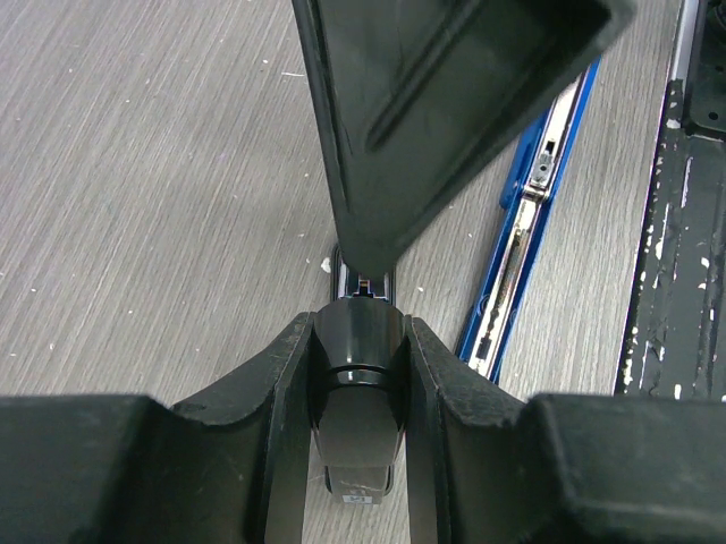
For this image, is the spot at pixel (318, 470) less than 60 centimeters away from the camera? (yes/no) yes
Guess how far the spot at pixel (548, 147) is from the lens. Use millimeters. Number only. 281
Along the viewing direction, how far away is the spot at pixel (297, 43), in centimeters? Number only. 34.1
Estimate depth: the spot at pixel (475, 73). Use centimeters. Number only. 9.4
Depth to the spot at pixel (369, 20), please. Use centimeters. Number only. 9.1
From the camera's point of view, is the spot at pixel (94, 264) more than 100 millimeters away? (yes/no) yes
